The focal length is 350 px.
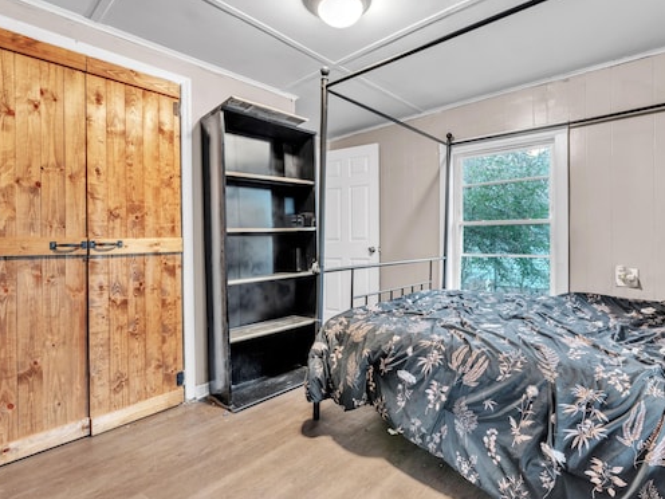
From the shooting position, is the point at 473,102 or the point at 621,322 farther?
the point at 473,102

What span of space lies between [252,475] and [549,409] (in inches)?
53.1

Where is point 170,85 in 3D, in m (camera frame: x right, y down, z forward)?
(-1.07, -1.11, 2.50)

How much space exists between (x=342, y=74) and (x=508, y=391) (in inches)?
95.9

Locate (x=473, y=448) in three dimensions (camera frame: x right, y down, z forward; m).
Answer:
(0.56, 0.78, 1.37)

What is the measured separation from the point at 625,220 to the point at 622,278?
41 centimetres

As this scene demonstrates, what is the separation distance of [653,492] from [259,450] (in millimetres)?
1677

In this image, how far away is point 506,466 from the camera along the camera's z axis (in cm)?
127

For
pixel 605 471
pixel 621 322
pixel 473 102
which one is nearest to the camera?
pixel 605 471

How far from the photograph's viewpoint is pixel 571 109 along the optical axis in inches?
98.5

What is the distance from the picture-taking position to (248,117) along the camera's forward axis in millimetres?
2567

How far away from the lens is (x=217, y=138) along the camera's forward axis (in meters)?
2.42

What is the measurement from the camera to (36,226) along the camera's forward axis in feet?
6.71

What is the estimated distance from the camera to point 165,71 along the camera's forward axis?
2475 mm

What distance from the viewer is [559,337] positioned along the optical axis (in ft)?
4.63

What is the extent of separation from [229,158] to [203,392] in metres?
1.70

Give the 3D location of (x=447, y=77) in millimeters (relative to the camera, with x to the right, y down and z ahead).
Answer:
(913, -1360, 2663)

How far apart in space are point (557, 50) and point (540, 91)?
0.50 m

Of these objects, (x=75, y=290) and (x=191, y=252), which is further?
(x=191, y=252)

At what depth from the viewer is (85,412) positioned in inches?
87.0

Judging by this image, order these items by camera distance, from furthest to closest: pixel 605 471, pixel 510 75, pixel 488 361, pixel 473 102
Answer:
pixel 473 102 → pixel 510 75 → pixel 488 361 → pixel 605 471

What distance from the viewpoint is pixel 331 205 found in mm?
3918
